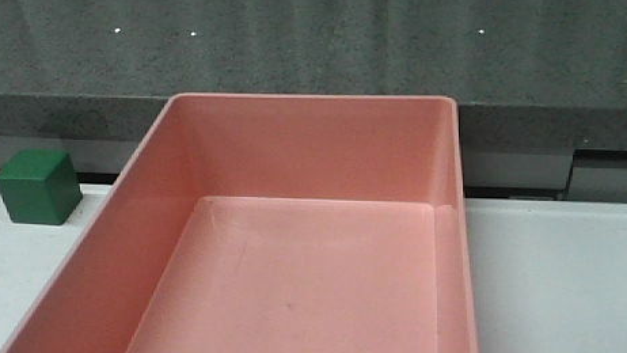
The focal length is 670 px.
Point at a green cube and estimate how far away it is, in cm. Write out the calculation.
Pixel: (38, 188)
Opposite edges: (38, 150), (38, 223)
Size in the image = 223 - 150 = 73 px
Real size: about 6.7 cm
Distance from the camera = focal length * real size / size in the image = 670 * 6.7 / 73 = 61.5 cm
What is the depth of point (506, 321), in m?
0.490
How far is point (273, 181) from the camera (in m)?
0.610
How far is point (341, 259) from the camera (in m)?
0.548
